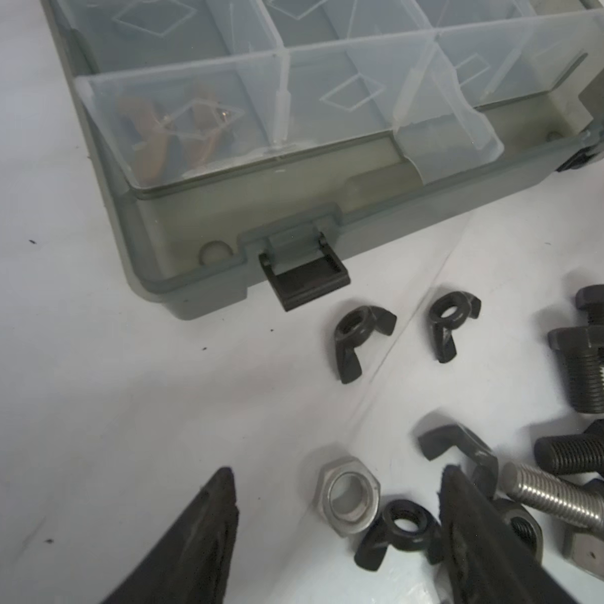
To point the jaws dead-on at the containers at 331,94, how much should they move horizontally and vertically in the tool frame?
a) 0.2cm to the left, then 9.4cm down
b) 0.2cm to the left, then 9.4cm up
b) 0.2cm to the left, then 9.4cm up

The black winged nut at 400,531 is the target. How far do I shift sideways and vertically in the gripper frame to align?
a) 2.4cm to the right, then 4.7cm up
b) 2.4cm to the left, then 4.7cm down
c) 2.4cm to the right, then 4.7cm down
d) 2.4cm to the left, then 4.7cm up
c) 2.4cm to the right, then 4.7cm down

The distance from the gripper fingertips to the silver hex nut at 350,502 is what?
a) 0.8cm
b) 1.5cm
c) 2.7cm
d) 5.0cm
d) 5.0cm

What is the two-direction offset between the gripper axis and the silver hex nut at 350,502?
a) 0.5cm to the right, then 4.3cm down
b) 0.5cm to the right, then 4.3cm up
a) 0.5cm to the right, then 4.3cm down

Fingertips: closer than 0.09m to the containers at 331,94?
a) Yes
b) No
b) No

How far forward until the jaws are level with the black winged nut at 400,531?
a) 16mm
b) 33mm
a) 16mm

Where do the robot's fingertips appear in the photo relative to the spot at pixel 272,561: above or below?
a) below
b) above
b) above

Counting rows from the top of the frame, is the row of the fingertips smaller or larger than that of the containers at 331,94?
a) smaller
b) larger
b) larger

